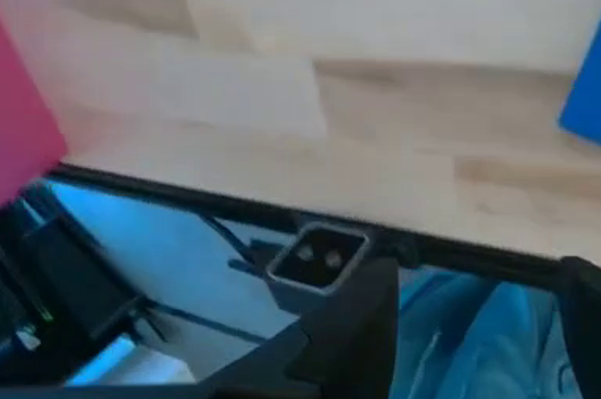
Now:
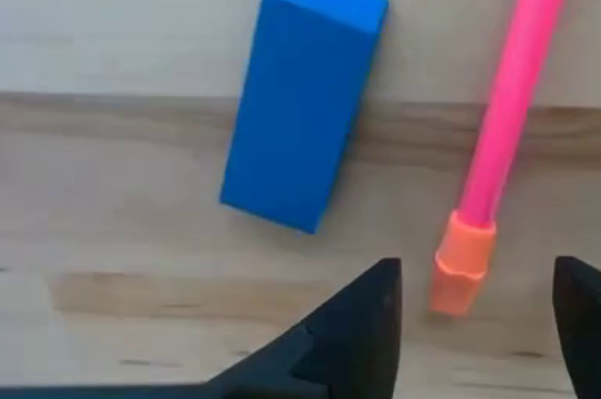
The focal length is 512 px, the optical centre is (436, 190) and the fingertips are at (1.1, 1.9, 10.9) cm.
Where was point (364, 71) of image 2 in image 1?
out of view
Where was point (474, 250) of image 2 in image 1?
out of view
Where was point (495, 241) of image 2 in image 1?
out of view
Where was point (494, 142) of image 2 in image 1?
out of view
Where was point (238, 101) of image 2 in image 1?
[576, 75]
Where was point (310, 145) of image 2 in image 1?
out of view
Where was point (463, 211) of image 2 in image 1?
out of view
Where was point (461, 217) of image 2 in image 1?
out of view
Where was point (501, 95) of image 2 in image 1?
out of view
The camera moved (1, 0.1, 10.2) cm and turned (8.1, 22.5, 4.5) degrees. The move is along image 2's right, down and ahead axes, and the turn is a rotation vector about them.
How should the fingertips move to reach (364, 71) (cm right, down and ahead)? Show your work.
Same point in image 1: out of view, so can't triangulate
Depth ≈ 9.2 cm
Right of the camera = (x - centre x) · depth / focal length = (364 - 436) · 9.2 / 512 = -1.3 cm
Down from the camera = (y - centre y) · depth / focal length = (71 - 190) · 9.2 / 512 = -2.1 cm
From the fingertips = (right, down, depth) - fingertips = (-1.3, -2.1, 9.2) - (1.1, 1.9, 10.9) = (-2.4, -4.0, -1.7) cm
Would closing now pinch that exact spot? no
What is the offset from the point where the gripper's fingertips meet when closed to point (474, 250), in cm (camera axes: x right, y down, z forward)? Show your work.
Same point in image 1: out of view, so can't triangulate
Depth ≈ 10.4 cm
Right of the camera = (x - centre x) · depth / focal length = (474 - 436) · 10.4 / 512 = 0.8 cm
Down from the camera = (y - centre y) · depth / focal length = (250 - 190) · 10.4 / 512 = 1.2 cm
From the fingertips = (right, down, depth) - fingertips = (0.8, 1.2, 10.4) - (1.1, 1.9, 10.9) = (-0.3, -0.7, -0.5) cm
Would closing now pinch that exact spot? yes
